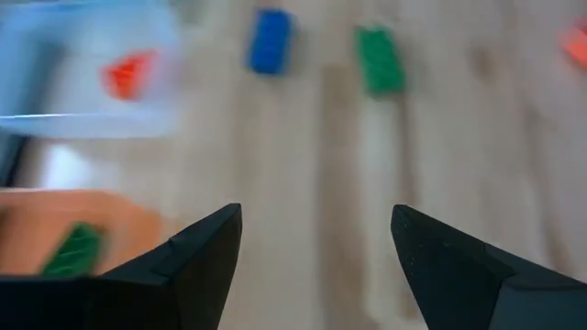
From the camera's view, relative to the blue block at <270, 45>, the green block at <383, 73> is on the right.
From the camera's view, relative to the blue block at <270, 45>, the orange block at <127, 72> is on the left.
